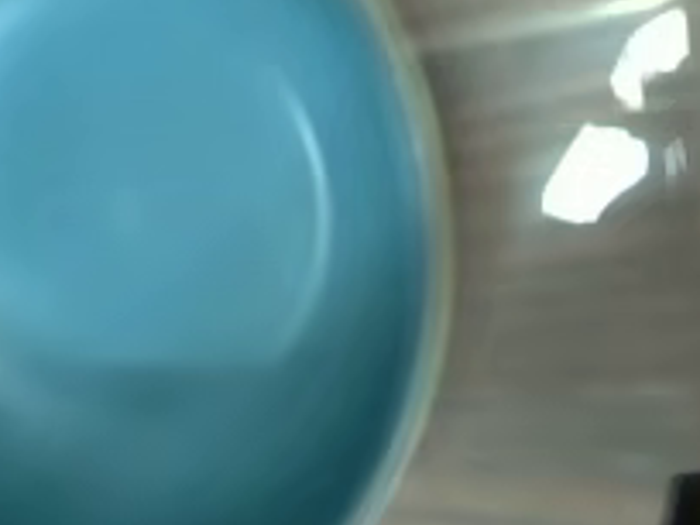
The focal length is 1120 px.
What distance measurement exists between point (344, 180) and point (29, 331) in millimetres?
88

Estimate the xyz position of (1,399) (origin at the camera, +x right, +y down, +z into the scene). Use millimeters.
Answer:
(-85, 33, 272)

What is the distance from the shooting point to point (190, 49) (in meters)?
0.259

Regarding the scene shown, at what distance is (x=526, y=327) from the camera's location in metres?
0.266

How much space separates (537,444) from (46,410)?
0.384ft

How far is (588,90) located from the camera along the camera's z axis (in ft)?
0.840

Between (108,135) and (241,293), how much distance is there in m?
0.051

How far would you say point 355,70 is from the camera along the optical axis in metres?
0.249

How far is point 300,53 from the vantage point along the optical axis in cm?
25.2

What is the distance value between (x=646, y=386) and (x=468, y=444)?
4.3cm

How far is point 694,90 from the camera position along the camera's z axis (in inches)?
9.88

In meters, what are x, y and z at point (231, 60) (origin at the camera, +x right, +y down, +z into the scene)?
(-0.028, -0.048, 0.258)

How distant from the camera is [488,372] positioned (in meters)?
0.269

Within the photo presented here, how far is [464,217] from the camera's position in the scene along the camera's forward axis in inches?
10.47

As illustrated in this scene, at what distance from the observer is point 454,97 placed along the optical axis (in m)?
0.263

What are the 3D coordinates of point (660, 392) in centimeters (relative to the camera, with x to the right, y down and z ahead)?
(6.9, 2.8, 26.0)

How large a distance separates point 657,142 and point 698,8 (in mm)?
31

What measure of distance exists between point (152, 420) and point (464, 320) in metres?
0.078
